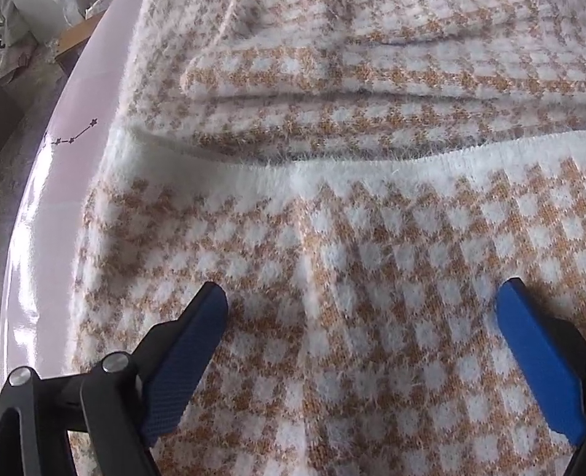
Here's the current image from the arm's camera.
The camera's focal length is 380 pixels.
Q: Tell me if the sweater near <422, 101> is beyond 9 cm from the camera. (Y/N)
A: Y
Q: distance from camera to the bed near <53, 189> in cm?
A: 19.6 cm
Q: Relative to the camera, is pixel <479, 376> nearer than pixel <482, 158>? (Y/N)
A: Y
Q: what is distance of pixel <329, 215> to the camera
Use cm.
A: 12.6 cm
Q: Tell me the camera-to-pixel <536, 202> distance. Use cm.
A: 10.9 cm
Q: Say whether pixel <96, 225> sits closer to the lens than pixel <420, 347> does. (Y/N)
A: N
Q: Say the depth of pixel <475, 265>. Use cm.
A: 11.1 cm
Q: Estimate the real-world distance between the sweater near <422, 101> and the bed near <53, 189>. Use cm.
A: 20.9 cm
